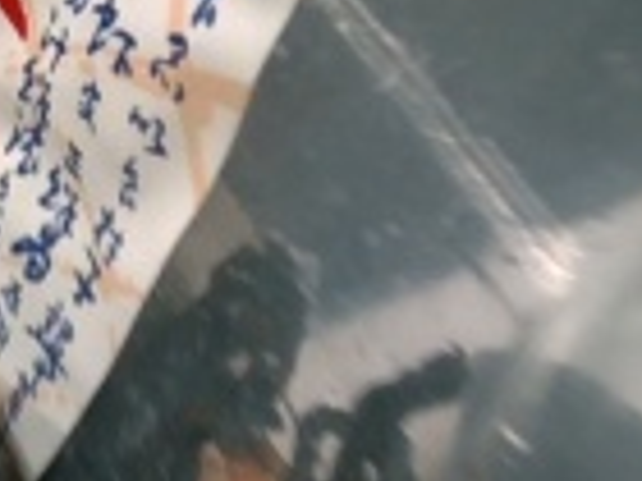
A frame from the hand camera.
Question: how far is the spot at column 171, row 414 from the glossy printed label at column 29, row 103 in real life
I need it in centimetres. Round it.
Answer: 4 cm

Question: depth from camera for the spot at column 171, row 414
I need it in centimetres. Round it.
Answer: 11 cm

Question: Checking: how far is the glossy printed label at column 29, row 103 from my camera right now? I need it in centimetres. Round it.
Answer: 12 cm

Question: Estimate how far from the lens the spot at column 66, row 272 is. I need it in centimetres. Round it.
Answer: 12 cm

